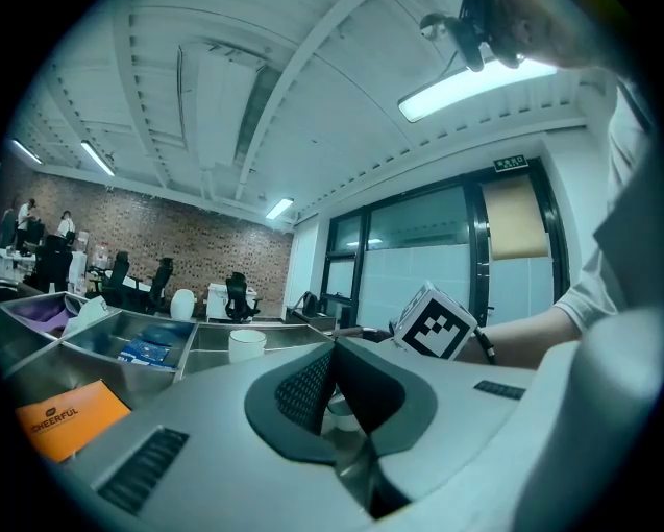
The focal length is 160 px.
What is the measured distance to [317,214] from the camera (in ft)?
11.30

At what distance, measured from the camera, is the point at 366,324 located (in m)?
2.33

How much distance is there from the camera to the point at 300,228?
406.8 centimetres

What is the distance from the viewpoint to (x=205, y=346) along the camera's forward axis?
0.32 metres

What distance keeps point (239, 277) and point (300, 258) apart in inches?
60.39

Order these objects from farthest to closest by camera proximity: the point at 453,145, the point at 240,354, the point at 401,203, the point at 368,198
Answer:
the point at 368,198
the point at 401,203
the point at 453,145
the point at 240,354

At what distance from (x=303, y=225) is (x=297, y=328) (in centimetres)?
375.2

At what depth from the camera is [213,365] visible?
28.9 centimetres

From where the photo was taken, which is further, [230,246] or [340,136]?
[230,246]

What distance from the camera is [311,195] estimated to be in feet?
9.97

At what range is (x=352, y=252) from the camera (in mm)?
2756

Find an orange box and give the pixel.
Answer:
(72,419)

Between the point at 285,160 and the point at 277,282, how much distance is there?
297.7 centimetres

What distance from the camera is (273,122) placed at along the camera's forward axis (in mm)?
1408

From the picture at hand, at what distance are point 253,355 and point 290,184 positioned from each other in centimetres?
303.0

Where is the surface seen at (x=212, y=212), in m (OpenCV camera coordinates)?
(-2.818, -1.251, 3.079)

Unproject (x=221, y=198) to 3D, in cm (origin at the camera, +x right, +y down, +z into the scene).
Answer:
(-244.3, -147.6, 291.0)

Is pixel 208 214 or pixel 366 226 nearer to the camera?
pixel 366 226
